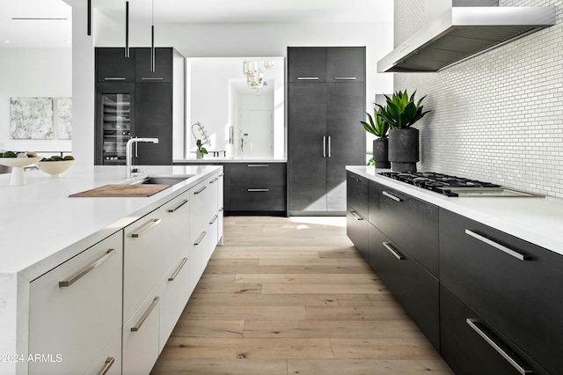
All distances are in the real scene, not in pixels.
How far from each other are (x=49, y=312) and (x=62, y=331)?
0.25 ft

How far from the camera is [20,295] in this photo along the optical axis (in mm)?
644

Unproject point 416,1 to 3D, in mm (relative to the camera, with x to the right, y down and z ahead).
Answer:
(1161, -1600, 3234)

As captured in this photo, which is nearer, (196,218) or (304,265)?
(196,218)

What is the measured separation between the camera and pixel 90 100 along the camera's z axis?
5488mm

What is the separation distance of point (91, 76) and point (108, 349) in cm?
540

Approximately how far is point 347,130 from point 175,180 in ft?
10.6

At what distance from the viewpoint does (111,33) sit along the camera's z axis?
579cm

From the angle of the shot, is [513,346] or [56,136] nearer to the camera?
[513,346]

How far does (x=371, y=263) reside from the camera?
2.86 metres

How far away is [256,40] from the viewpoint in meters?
5.83

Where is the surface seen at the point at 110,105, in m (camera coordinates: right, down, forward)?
(-2.40, -1.15, 5.27)

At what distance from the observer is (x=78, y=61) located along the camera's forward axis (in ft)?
17.9

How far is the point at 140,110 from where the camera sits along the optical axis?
5.22 metres

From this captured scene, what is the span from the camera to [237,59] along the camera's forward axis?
5773 millimetres

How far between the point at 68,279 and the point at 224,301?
1.66 metres

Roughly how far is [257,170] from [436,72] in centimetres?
302

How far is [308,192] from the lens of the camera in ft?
17.5

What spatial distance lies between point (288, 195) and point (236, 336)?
352 cm

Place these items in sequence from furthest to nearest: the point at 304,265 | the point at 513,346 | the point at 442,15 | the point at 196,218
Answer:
the point at 304,265 → the point at 196,218 → the point at 442,15 → the point at 513,346

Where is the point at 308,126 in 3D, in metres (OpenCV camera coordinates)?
(0.38, -0.86, 5.29)

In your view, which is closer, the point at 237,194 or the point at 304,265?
the point at 304,265

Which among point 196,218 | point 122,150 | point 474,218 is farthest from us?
point 122,150
